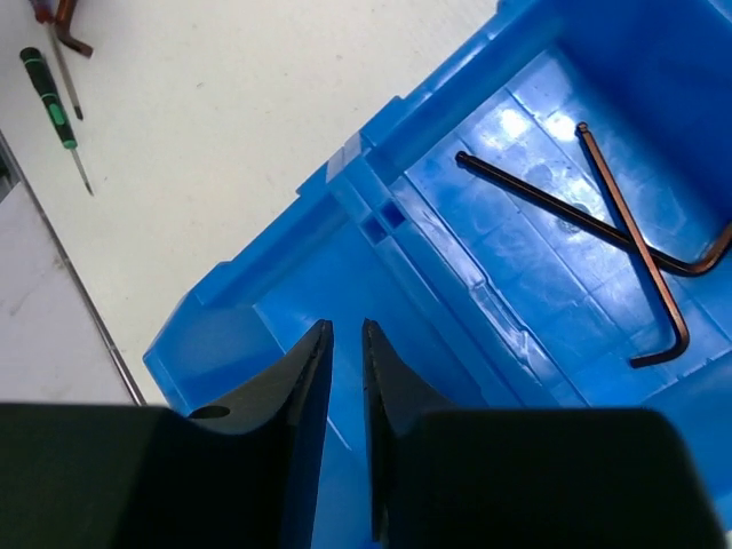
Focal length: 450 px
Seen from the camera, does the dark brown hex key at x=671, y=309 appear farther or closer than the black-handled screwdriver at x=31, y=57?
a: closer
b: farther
a
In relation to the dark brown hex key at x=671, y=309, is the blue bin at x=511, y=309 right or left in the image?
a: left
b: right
a
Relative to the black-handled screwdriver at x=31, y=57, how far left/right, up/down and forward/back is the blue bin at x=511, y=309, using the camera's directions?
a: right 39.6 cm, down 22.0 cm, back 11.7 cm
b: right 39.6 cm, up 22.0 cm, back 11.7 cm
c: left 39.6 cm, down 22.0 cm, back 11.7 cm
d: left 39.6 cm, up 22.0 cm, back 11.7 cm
a
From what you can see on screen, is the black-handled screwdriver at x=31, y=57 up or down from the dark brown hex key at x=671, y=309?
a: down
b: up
b
